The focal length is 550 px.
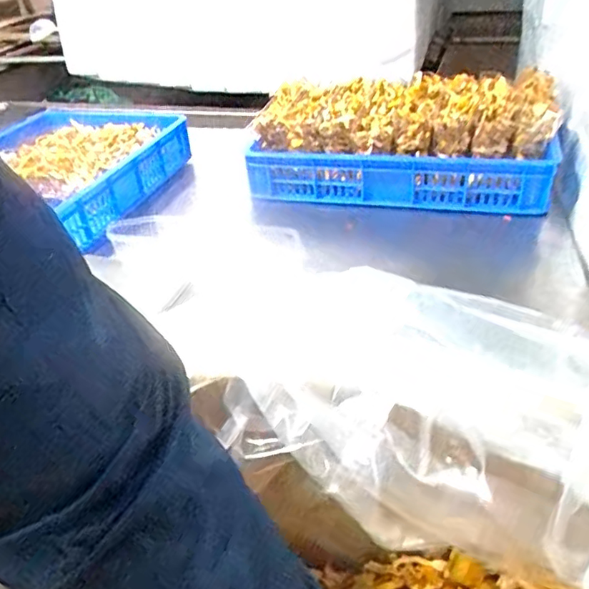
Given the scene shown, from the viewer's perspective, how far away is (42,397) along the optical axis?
0.712ft

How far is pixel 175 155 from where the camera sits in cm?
132.8

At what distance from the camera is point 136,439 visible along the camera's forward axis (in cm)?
23.5

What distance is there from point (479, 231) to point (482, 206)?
0.168 ft

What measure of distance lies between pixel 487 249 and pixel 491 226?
0.045 metres

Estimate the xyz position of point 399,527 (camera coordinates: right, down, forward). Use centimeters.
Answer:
(7.2, 15.9, 37.6)

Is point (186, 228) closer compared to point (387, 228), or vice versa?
point (387, 228)

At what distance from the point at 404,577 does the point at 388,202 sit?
0.731 m

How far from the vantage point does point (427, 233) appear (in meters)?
1.097

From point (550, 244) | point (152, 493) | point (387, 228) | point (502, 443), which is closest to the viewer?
point (152, 493)

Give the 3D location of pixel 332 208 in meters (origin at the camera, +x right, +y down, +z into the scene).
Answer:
(0.078, -0.176, 1.119)

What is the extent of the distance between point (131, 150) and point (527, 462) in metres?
1.131

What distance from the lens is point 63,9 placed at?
1912 millimetres

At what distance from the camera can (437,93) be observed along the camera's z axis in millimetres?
1167

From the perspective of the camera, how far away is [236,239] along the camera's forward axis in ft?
4.142

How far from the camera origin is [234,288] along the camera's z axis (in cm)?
133.0

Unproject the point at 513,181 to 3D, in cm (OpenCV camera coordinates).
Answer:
(39.7, -20.4, 99.4)

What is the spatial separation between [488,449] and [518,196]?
77.9 cm

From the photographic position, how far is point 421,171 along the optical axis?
1.008 metres

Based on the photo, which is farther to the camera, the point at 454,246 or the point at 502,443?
the point at 454,246

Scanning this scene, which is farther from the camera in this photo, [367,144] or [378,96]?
[378,96]

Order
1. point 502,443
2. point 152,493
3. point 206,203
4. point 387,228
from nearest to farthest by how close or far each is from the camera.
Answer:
point 152,493 → point 502,443 → point 387,228 → point 206,203

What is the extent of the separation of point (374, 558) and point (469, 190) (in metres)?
0.714
